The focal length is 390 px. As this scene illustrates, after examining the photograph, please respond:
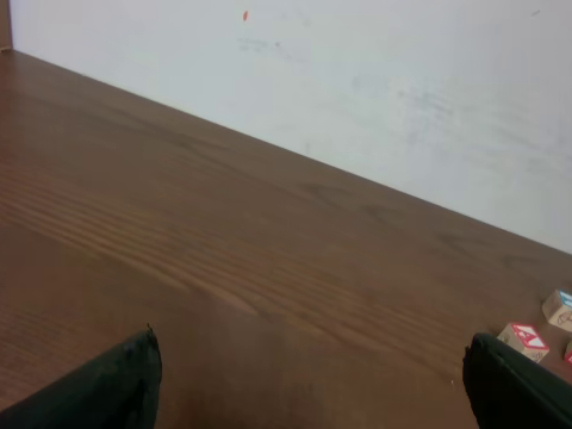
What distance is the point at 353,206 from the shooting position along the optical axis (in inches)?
20.64

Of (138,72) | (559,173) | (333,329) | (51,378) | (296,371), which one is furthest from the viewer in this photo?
(138,72)

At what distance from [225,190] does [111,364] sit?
0.40 meters

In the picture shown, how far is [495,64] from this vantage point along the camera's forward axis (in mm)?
494

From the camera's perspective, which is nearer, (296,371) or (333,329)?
(296,371)

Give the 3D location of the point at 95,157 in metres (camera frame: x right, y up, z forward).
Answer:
(-0.214, 0.064, 0.453)

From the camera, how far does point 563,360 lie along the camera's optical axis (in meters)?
0.38

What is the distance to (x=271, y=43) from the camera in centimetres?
54.8

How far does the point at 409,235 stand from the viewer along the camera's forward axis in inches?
19.86

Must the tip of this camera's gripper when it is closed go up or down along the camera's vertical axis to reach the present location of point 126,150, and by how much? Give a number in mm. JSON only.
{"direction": "up", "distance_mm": 111}

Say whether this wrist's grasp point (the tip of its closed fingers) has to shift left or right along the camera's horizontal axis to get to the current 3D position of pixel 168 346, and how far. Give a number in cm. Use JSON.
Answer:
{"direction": "left", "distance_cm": 8.8}

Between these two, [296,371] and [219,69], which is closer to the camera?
[296,371]

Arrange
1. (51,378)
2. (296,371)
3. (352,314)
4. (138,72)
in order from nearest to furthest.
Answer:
(51,378) < (296,371) < (352,314) < (138,72)

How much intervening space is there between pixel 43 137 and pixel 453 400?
0.50 m

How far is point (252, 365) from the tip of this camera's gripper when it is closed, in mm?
205

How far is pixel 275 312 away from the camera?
332mm

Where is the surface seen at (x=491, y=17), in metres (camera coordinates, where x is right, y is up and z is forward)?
(0.261, 0.250, 0.470)

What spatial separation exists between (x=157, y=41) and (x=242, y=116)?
16.1cm

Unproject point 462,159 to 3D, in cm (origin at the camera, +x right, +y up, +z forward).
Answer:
(26.5, 8.3, 56.1)

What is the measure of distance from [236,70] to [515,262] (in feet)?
1.61

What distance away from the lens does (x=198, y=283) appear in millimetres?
336

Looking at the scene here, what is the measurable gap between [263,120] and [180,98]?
13.7 cm

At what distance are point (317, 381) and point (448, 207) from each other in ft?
1.37

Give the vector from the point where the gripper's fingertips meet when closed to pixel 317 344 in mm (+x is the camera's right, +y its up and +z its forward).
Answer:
(20, -72, 218)

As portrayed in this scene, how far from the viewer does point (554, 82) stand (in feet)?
1.60

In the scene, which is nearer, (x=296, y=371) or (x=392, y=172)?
(x=296, y=371)

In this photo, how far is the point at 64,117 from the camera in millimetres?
512
